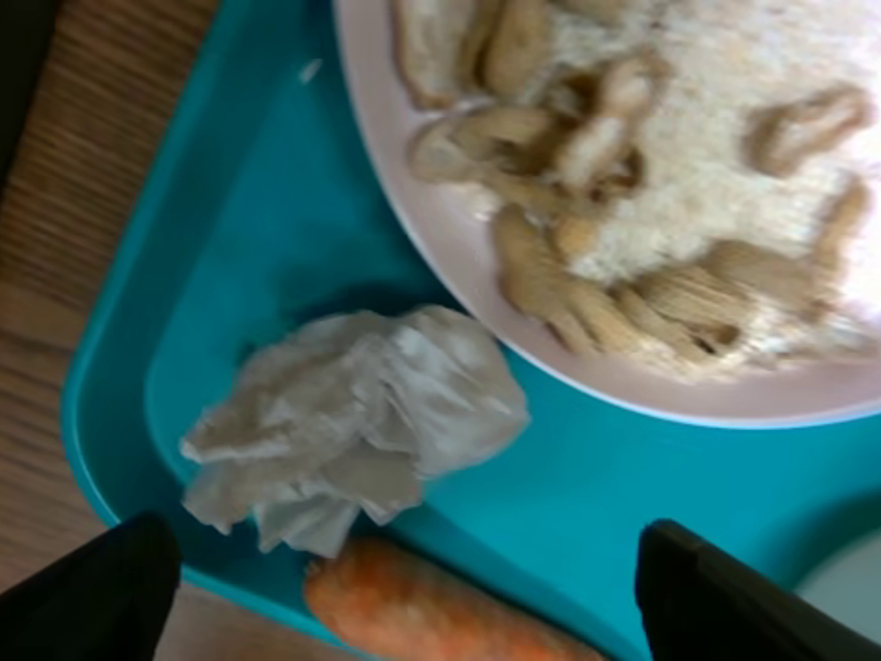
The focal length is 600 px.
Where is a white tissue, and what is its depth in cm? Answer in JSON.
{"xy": [373, 404], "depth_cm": 12.1}
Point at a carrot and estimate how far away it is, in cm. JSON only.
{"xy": [393, 604], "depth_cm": 15.2}
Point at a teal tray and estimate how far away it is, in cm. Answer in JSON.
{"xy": [267, 246], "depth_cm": 14.4}
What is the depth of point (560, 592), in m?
0.185
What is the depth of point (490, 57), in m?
0.114
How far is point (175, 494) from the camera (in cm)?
16.7
